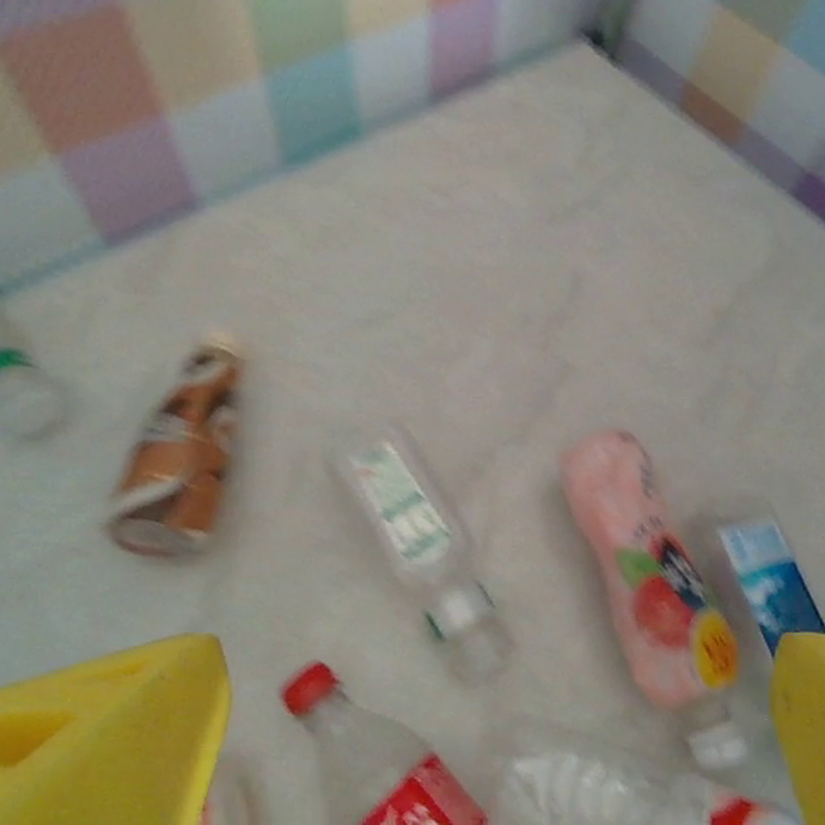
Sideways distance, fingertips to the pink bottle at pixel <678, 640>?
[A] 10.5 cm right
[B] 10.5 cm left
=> [A] 10.5 cm right
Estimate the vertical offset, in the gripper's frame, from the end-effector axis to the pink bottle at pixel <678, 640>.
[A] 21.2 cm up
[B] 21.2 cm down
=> [B] 21.2 cm down
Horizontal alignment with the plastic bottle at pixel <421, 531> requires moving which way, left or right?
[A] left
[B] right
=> [A] left
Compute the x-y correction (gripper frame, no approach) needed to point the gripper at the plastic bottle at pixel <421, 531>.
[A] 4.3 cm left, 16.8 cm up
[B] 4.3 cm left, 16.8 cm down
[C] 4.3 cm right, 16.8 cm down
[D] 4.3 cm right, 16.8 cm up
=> [B] 4.3 cm left, 16.8 cm down
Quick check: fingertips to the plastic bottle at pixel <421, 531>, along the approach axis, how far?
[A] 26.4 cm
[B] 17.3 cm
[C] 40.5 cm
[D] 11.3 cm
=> [A] 26.4 cm
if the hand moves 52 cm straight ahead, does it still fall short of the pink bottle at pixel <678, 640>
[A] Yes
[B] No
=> [B] No
